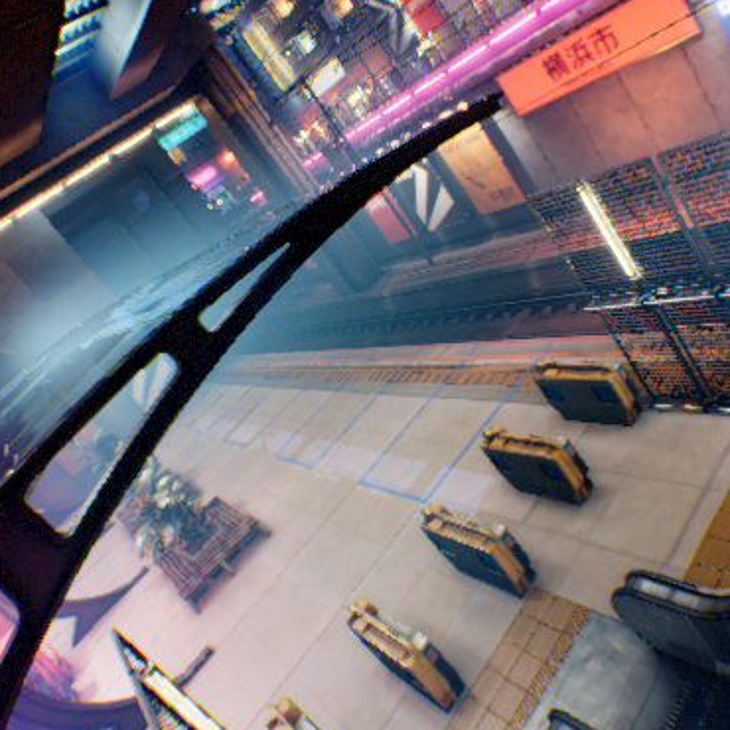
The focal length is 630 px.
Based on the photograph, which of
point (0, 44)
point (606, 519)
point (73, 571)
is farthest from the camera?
point (0, 44)

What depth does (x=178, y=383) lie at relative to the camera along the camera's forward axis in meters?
7.85

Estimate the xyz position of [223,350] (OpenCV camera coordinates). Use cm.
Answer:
(-179, -23, 813)

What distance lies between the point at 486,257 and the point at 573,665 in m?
18.2

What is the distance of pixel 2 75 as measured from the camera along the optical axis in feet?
54.1

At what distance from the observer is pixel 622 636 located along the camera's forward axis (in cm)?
913

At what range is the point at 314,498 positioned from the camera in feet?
59.6

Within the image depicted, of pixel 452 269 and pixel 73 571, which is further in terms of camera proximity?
pixel 452 269

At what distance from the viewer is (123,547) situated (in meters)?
24.8

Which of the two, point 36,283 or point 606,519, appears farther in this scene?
point 36,283

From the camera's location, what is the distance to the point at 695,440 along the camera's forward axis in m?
10.9

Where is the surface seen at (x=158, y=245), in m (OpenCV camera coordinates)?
(-17.78, -10.56, 54.43)

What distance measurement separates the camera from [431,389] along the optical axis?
1898cm

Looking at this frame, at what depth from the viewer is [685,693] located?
8.03 m

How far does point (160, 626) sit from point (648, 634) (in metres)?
13.7

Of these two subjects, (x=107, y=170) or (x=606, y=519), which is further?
(x=107, y=170)

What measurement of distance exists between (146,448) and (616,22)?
16840mm

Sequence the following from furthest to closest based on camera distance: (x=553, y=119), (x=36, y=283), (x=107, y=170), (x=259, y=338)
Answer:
(x=259, y=338) > (x=107, y=170) > (x=36, y=283) > (x=553, y=119)

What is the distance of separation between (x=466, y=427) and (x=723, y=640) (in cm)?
905

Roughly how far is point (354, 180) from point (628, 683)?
305 inches

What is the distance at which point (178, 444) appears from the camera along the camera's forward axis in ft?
103

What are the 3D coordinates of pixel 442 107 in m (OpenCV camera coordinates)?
(3.02, -9.97, 23.36)

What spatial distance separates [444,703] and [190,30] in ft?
92.9
